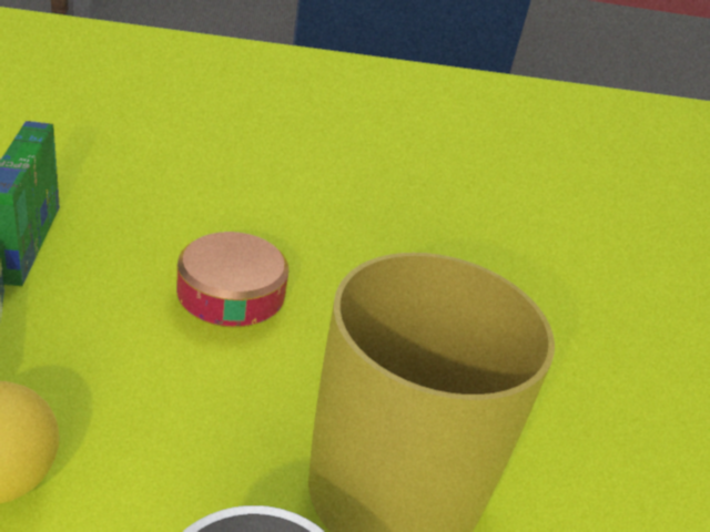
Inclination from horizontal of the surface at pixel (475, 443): 89°
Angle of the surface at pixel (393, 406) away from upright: 0°
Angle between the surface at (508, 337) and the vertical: 1°
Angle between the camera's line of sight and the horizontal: 35°
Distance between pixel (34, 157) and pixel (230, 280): 6.9 inches
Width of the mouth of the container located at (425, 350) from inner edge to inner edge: 4.4 inches
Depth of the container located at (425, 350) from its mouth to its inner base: 5.4 inches
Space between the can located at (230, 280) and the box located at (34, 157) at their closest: 4.4 inches
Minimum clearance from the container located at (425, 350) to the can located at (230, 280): 4.4 inches
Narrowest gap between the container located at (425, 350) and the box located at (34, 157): 10.2 inches
